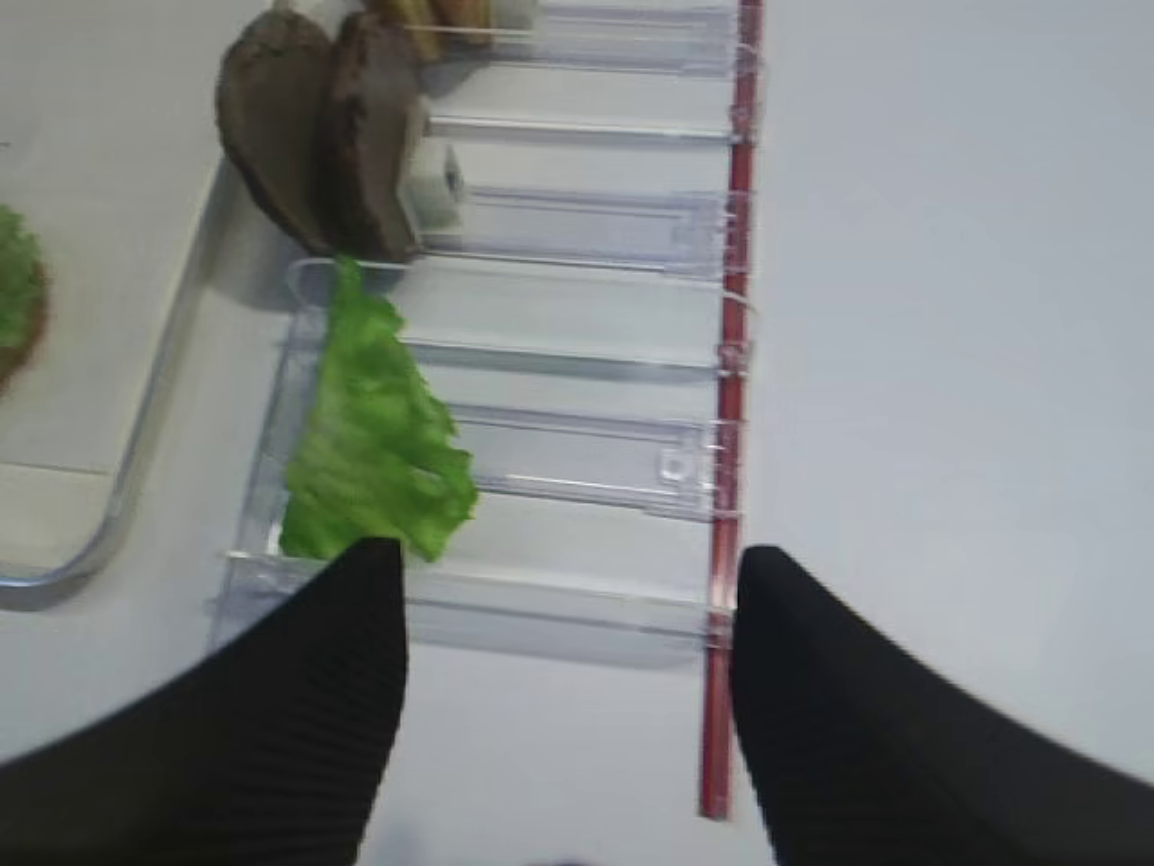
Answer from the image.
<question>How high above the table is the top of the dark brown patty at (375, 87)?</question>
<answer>Its top is 94 mm up.</answer>
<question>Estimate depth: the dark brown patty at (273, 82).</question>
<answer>Around 324 mm.</answer>
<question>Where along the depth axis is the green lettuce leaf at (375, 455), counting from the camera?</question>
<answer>It's about 285 mm away.</answer>
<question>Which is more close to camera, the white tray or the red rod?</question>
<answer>The red rod sits closer.</answer>
